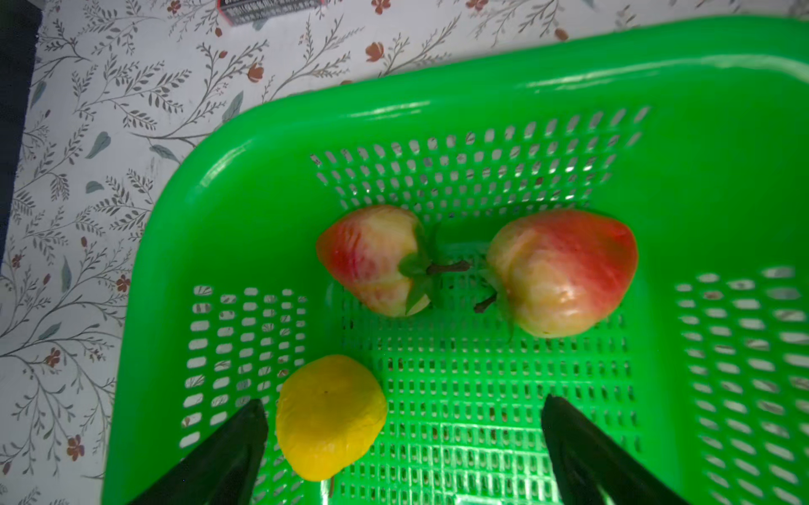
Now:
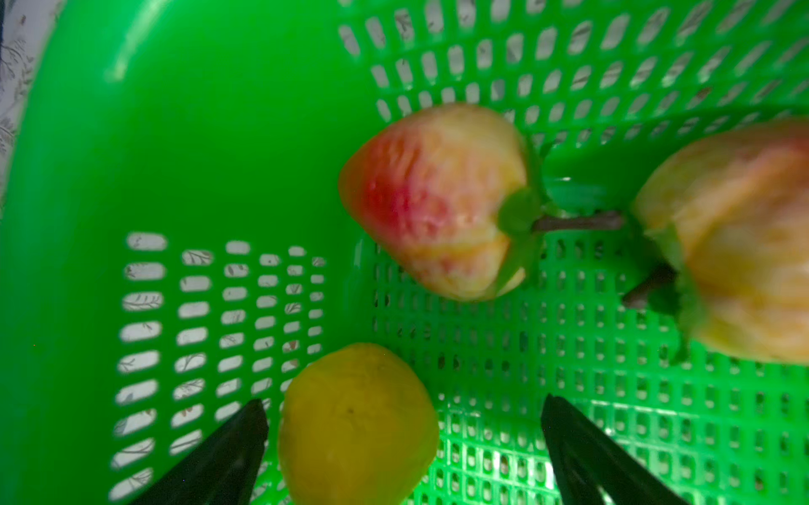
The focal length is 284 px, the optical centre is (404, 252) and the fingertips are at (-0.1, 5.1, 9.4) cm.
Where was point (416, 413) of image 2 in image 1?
[367, 392]
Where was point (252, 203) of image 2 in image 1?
[261, 263]
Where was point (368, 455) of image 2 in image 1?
[336, 417]
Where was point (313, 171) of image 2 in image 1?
[299, 240]
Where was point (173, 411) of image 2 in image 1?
[212, 396]
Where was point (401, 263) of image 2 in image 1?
[355, 295]
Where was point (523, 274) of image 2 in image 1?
[427, 298]
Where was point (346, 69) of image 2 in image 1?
[319, 189]
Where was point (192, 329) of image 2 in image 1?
[224, 344]
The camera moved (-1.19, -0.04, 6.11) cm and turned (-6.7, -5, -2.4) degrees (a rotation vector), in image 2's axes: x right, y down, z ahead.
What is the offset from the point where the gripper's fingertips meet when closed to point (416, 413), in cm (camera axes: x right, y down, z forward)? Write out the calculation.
Same point in image 1: (367, 392)
Lens distortion: small
With the camera's turn undone = (367, 392) rotated by (6.7, 5, 2.4) degrees = (388, 351)
Shift in y = 351 - 413 = -62 px
Pixels from centre = 351 - 252 = 99 px
Depth = (focal length * move down - pixels from centre * move ahead) / shift = (284 * (-0.04) - 99 * 6.11) / (-62) = (-11.36 - 604.89) / (-62) = -616.25 / (-62) = 9.9 cm
Right of the camera: about 0.4 cm
Down from the camera: about 5.3 cm
Offset = (right, down, depth) - fingertips = (0.4, 5.3, 9.9) - (-0.1, 5.1, 9.4) = (0.5, 0.2, 0.5) cm
Between the fingers? yes
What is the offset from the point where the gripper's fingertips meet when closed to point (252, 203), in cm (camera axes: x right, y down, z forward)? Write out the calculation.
Same point in image 1: (261, 263)
Lens distortion: small
With the camera's turn undone = (261, 263) rotated by (6.7, 5, 2.4) degrees = (291, 225)
Shift in x = 291 - 252 = 39 px
Pixels from centre = 291 - 404 = -113 px
Depth = (focal length * move right - pixels from centre * move ahead) / shift = (284 * (-1.19) - (-113) * 6.11) / 39 = (-337.96 - (-690.43)) / 39 = 352.47 / 39 = 9.0 cm
Right of the camera = (x - centre x) * depth / focal length = (252 - 404) * 9.0 / 284 = -4.8 cm
Down from the camera = (y - centre y) * depth / focal length = (203 - 252) * 9.0 / 284 = -1.6 cm
Offset = (right, down, depth) - fingertips = (-4.8, -1.6, 9.0) - (-0.1, 5.1, 9.4) = (-4.7, -6.7, -0.4) cm
Between the fingers? no
